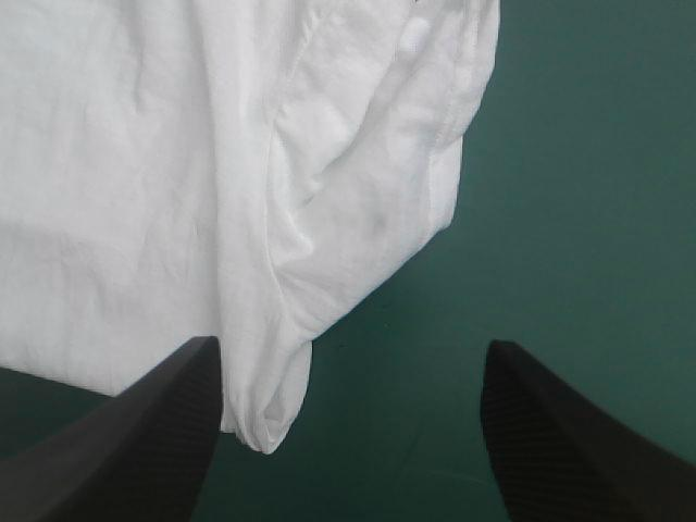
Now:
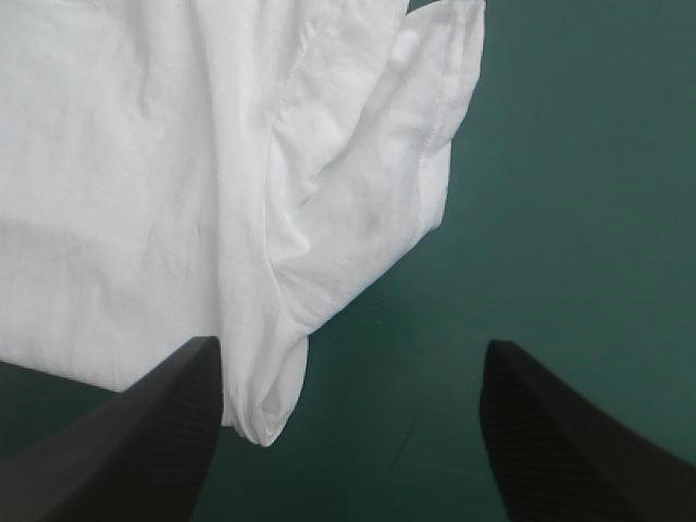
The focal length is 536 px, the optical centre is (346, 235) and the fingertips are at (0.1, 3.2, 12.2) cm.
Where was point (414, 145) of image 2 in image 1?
[423, 140]
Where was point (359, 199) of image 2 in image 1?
[365, 198]
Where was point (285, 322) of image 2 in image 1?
[288, 327]
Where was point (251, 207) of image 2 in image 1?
[252, 207]
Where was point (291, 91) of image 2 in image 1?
[294, 84]
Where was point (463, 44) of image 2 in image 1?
[477, 32]
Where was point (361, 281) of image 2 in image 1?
[367, 284]
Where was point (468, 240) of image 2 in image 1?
[480, 241]
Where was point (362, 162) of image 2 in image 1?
[369, 159]
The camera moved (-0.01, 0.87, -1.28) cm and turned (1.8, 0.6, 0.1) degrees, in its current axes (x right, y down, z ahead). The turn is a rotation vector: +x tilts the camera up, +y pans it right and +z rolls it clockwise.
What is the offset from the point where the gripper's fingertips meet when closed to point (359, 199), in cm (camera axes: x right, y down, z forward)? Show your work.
Match in image 1: (365, 198)
Lens distortion: small
Without the rotation = (365, 198) rotated by (-1.8, -0.6, -0.1) degrees = (359, 215)
Parallax in y = 215 - 199 = 16 px
Pixels from centre = 215 - 235 = -20 px
Depth = (focal length * move down - pixels from centre * move ahead) / parallax = (536 * 0.87 - (-20) * (-1.28)) / 16 = (466.32 - 25.6) / 16 = 440.72 / 16 = 27.5 cm
Right of the camera = (x - centre x) * depth / focal length = (359 - 346) * 27.5 / 536 = 0.7 cm
Down from the camera = (y - centre y) * depth / focal length = (199 - 235) * 27.5 / 536 = -1.8 cm
Offset = (right, down, depth) - fingertips = (0.7, -1.8, 27.5) - (0.1, 3.2, 12.2) = (0.6, -5.0, 15.3) cm
Between the fingers? no
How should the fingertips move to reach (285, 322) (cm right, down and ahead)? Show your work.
Match in image 1: (288, 327)
Lens distortion: small
Without the rotation = (288, 327) rotated by (-1.8, -0.6, -0.1) degrees = (282, 345)
Parallax in y = 345 - 322 = 23 px
Pixels from centre = 345 - 235 = 110 px
Depth = (focal length * move down - pixels from centre * move ahead) / parallax = (536 * 0.87 - 110 * (-1.28)) / 23 = (466.32 - (-140.8)) / 23 = 607.12 / 23 = 26.4 cm
Right of the camera = (x - centre x) * depth / focal length = (285 - 346) * 26.4 / 536 = -3.0 cm
Down from the camera = (y - centre y) * depth / focal length = (322 - 235) * 26.4 / 536 = 4.3 cm
Offset = (right, down, depth) - fingertips = (-3.0, 4.3, 26.4) - (0.1, 3.2, 12.2) = (-3.1, 1.1, 14.2) cm
Between the fingers? no
